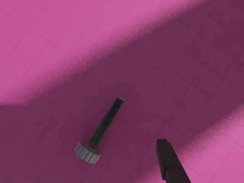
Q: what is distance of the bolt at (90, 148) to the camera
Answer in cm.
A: Looks like 12.5cm.
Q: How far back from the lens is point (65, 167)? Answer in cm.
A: Somewhere near 13.7cm.
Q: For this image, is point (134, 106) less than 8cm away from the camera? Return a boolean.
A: False
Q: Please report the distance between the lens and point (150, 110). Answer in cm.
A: 14.1cm, roughly.
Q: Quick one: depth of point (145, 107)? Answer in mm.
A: About 141mm.
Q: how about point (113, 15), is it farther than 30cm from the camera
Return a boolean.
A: False
